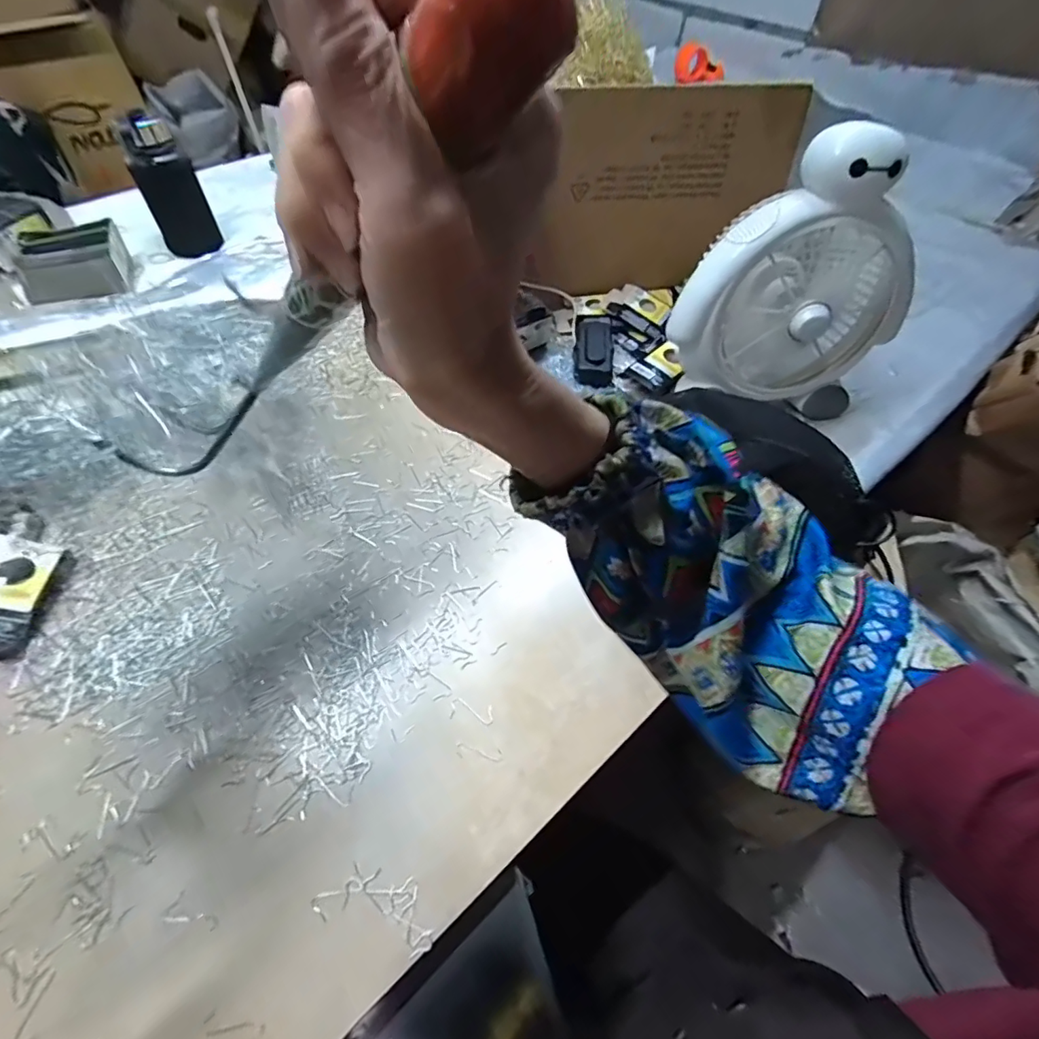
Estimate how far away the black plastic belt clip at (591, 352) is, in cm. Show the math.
Endpoints: (594, 316), (594, 388)
Physical size: about 9.7 cm
Size in the image = 388 - 316 = 72 px
Focal length: about 510 px
Distance from the camera = focal length * physical size / size in the image = 510 * 9.7 / 72 = 68.7 cm
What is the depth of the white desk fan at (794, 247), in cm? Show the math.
Endpoints: (908, 147), (683, 380)
Physical size: about 35.5 cm
Size in the image = sqrt((908 - 683)^2 + (380 - 147)^2) = 324 px
Distance from the camera = focal length * physical size / size in the image = 510 * 35.5 / 324 = 55.9 cm
